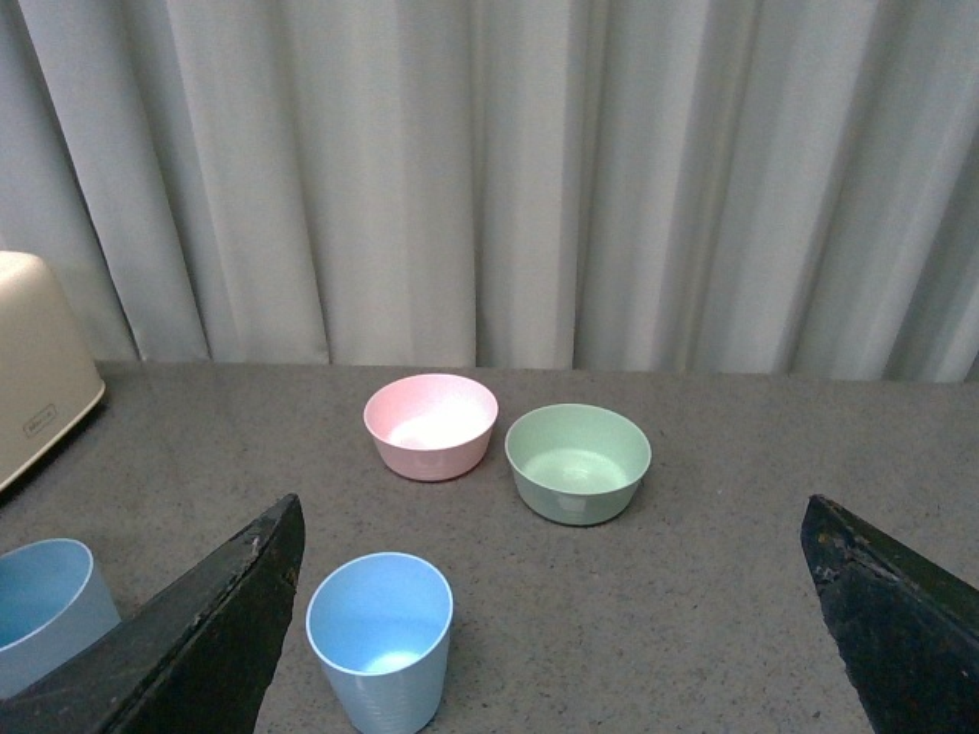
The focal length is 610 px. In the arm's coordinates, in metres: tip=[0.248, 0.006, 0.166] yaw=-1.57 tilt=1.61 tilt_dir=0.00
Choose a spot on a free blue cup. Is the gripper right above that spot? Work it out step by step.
Free blue cup: pixel (380, 633)
Spot straight below the gripper: below the image
Gap right in the image: about -0.084 m
Gap up in the image: about 0.180 m
Image right, in the arm's axes = (cos(yaw), sin(yaw)) = (cos(-1.57), sin(-1.57)) = (0.001, -1.000)
Image up, in the arm's axes = (-sin(yaw), cos(yaw)) = (1.000, 0.001)
Move = gap right * image right + gap up * image up = -0.084 * (0.001, -1.000) + 0.180 * (1.000, 0.001) = (0.180, 0.084) m
Target = tip + move = (0.248, 0.006) + (0.180, 0.084) = (0.428, 0.090) m
Length of the move = sqrt(0.180^2 + 0.084^2) = 0.199 m
Lined up (within 0.02 m)? 0.199 >= 0.02, so no
